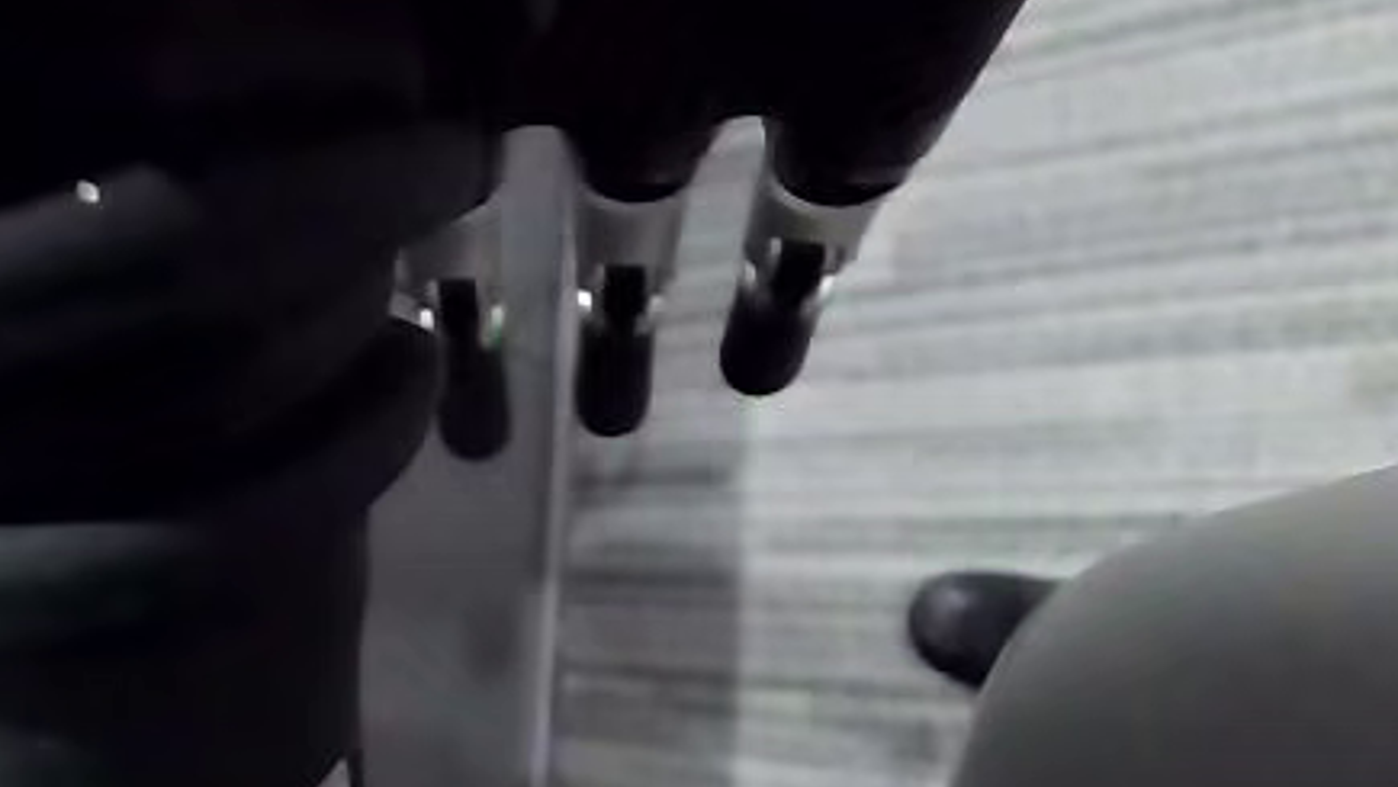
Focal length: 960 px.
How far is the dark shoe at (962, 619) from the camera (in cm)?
55.9
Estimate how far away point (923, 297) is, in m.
0.600
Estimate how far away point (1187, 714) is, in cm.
15.0
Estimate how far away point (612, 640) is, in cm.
67.0
